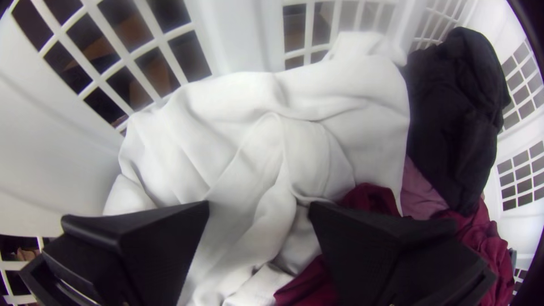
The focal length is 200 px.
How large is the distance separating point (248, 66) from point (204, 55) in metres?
0.029

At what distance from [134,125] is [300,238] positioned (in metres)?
0.121

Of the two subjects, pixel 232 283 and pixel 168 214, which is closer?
pixel 168 214

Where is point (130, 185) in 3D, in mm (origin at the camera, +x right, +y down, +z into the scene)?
(-80, 18, 103)

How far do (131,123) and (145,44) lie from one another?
0.054 metres

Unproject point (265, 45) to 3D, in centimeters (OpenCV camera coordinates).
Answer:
(0.4, -6.8, 10.5)

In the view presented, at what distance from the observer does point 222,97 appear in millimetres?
104

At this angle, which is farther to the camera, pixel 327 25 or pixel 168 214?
pixel 327 25

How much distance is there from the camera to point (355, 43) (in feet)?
0.345

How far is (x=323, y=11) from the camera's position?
0.300 feet

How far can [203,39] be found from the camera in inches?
3.57

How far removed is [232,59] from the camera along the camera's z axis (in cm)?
10.8

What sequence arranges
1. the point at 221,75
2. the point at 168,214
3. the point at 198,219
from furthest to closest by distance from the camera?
1. the point at 221,75
2. the point at 198,219
3. the point at 168,214

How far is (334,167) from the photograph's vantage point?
100 millimetres

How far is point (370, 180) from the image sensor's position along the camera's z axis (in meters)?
0.103

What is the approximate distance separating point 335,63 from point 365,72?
0.021 m

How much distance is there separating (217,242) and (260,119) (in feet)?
0.237

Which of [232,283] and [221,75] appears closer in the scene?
[232,283]

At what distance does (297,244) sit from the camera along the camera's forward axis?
0.096 meters

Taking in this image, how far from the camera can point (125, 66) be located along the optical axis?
0.083m

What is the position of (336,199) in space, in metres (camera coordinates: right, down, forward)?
(0.044, 0.024, 0.102)

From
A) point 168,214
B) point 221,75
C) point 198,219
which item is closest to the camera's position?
point 168,214

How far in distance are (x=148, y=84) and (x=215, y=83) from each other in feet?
0.138
